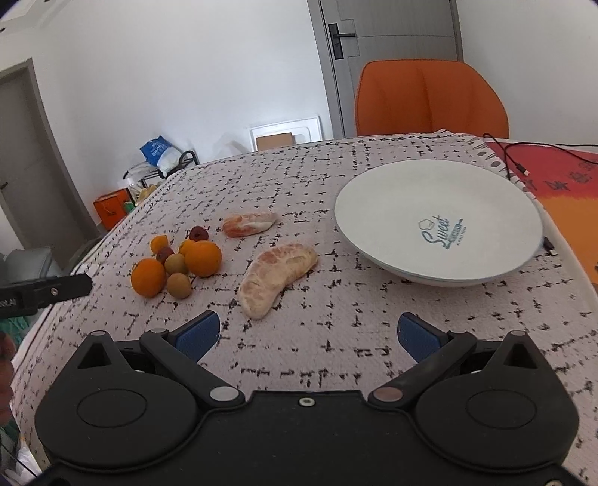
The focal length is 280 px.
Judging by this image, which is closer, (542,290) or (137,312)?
(542,290)

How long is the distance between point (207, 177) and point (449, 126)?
1.857 ft

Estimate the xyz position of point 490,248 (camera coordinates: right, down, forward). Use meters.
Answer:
(0.161, -0.002, 0.210)

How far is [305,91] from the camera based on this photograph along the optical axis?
57.22 inches

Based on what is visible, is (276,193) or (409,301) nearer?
(409,301)

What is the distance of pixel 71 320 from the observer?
23.8 cm

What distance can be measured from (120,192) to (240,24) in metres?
1.589

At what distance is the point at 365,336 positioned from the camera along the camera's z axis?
0.589 feet

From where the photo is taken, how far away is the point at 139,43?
4.245 feet

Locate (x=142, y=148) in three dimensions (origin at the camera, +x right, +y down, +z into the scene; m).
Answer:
(-1.151, -0.709, 1.622)

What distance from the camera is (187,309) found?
9.00 inches

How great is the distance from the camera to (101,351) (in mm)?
67

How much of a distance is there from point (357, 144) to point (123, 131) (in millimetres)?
2154

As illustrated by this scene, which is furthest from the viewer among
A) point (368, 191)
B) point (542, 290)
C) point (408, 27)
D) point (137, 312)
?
point (408, 27)

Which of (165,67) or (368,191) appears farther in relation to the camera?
(165,67)

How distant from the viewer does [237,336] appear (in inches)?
7.78

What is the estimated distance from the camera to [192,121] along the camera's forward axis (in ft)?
5.490

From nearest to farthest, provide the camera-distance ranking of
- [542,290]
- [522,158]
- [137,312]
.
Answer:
[542,290] → [137,312] → [522,158]

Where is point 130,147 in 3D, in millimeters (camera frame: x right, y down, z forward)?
(-1437, -832, 1834)

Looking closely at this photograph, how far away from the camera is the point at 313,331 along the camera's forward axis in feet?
0.626

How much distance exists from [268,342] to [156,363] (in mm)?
126

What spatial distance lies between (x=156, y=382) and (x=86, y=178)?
2.989 meters

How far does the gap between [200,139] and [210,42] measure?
0.697 metres
